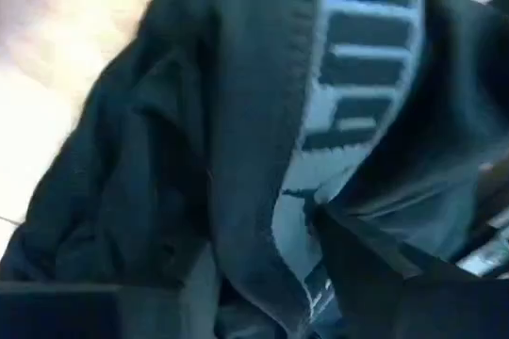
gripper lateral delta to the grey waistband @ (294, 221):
Right: 0.3 cm.
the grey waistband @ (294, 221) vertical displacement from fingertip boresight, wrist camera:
Up: 0.9 cm.
